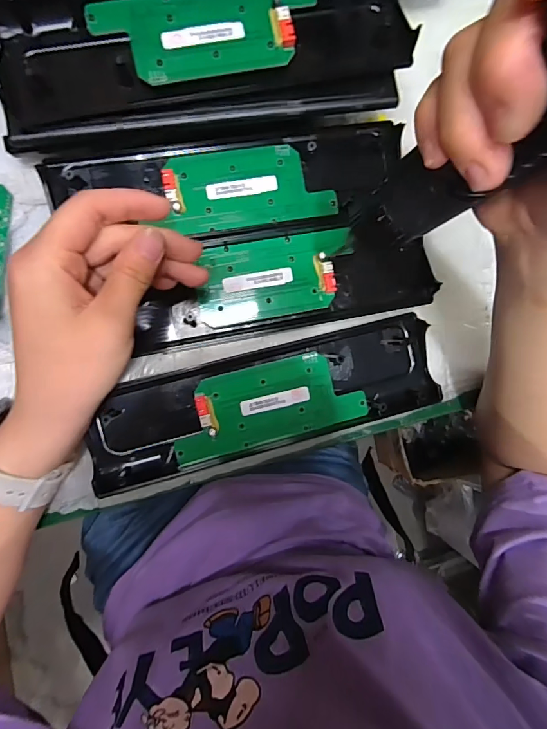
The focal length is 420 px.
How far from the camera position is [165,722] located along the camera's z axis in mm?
222

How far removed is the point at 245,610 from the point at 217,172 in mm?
299

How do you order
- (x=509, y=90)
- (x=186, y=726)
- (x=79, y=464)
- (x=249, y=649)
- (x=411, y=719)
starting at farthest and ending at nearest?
1. (x=79, y=464)
2. (x=249, y=649)
3. (x=186, y=726)
4. (x=411, y=719)
5. (x=509, y=90)

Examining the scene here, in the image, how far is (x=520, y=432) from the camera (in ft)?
0.897

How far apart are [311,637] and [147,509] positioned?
259 mm

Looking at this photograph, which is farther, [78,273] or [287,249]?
[287,249]

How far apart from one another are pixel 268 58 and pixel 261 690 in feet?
1.209

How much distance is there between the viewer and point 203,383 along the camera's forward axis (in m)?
0.284

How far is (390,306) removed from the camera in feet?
1.022

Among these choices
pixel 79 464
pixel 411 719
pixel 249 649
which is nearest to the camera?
pixel 411 719

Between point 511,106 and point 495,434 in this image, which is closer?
point 511,106

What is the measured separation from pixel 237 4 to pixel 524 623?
1.297ft

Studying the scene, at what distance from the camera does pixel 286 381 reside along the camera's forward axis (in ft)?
0.960

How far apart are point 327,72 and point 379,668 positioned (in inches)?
14.11

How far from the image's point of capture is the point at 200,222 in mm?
286

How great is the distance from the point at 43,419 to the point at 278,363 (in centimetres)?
14.8

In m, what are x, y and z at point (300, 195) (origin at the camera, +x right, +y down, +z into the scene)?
(0.019, -0.120, 0.295)

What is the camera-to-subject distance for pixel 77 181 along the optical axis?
27.2 cm

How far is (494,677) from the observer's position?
0.681ft

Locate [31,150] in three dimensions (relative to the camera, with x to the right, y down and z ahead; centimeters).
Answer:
(-15.5, -13.7, 26.6)

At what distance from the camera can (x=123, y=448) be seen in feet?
0.929

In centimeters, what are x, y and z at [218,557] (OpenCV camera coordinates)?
(-5.1, 17.8, 38.4)

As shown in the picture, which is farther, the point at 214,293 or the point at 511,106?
the point at 214,293
